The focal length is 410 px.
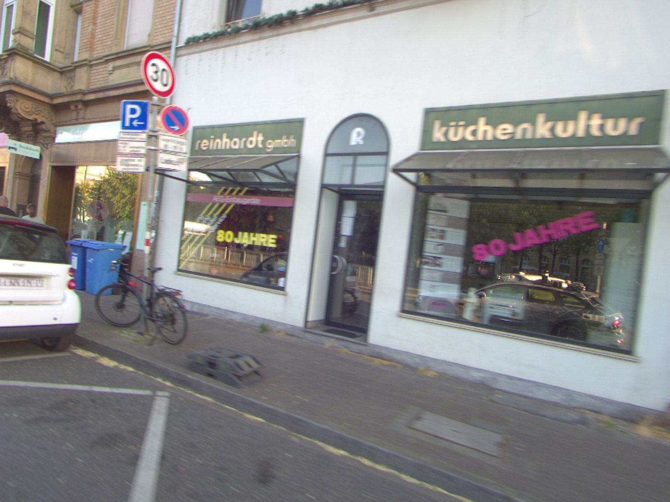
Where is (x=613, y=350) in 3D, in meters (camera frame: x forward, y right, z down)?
(4.80, 3.13, 1.09)

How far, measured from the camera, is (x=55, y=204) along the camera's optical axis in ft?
35.3

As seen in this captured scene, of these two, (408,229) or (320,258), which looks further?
(320,258)

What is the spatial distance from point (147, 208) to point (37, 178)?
5.75 metres

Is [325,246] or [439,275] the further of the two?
[325,246]

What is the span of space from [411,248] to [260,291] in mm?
2778

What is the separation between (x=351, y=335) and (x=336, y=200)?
2226mm

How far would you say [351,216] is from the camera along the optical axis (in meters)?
7.21

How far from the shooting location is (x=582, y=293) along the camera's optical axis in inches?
385

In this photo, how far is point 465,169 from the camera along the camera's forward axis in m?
4.70

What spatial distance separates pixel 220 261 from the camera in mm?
7961

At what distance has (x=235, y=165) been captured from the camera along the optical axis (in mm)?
6551

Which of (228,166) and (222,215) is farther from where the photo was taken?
(222,215)

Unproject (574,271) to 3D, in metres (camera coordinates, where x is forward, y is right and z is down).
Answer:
(9.93, 5.58, 0.47)

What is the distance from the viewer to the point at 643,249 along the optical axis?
4987 millimetres

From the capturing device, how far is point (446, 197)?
611 centimetres

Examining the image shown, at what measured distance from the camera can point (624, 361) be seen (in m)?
4.76

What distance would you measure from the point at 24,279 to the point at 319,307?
417cm

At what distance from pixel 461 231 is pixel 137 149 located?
4.76 m

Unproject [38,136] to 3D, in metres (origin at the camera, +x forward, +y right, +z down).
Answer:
(11.17, -8.24, -3.07)

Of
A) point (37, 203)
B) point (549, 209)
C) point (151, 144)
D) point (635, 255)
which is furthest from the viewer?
point (37, 203)

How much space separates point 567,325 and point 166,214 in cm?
902

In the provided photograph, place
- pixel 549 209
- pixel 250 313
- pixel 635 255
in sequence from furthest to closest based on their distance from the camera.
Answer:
1. pixel 549 209
2. pixel 250 313
3. pixel 635 255
